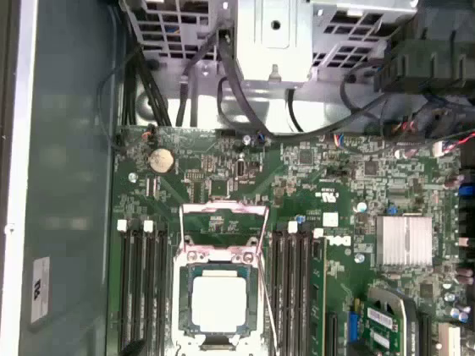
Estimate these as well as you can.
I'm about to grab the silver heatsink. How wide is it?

Around 4.7 centimeters.

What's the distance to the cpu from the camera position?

Around 26.5 centimeters.

